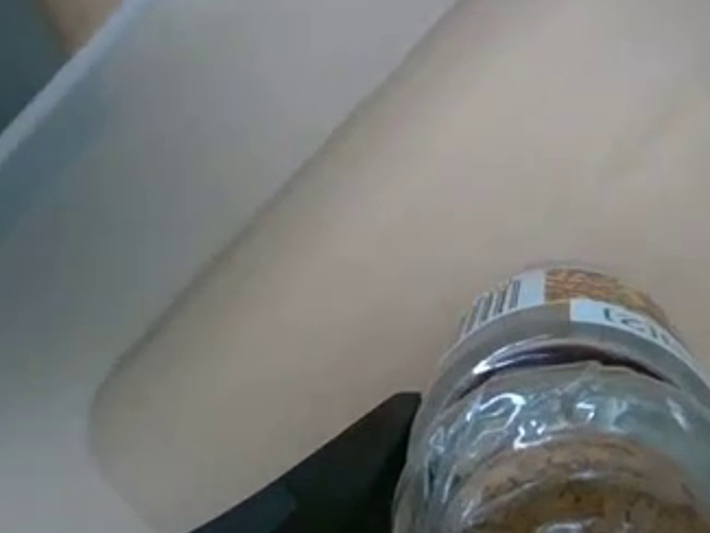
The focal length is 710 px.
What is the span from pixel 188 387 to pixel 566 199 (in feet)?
0.278

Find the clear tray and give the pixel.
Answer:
(494, 215)

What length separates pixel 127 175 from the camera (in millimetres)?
151

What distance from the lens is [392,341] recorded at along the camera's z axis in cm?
14.2

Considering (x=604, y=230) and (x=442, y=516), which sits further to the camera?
(x=604, y=230)

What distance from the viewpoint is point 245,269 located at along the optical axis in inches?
5.75

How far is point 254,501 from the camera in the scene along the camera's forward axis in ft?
0.236

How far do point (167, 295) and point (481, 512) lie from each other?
0.098 m

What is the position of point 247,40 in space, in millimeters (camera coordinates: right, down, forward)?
(-20, -44, 147)

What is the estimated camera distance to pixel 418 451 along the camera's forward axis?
8.3cm

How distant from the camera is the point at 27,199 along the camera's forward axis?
0.154 m

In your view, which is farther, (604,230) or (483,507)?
(604,230)

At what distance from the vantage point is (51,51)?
15.3cm

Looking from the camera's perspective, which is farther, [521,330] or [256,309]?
[256,309]

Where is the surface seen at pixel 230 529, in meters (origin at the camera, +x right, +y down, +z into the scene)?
(-0.011, 0.024, 0.066)

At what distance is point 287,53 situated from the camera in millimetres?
145

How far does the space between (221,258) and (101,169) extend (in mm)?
30

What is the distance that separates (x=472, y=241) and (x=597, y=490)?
83 millimetres
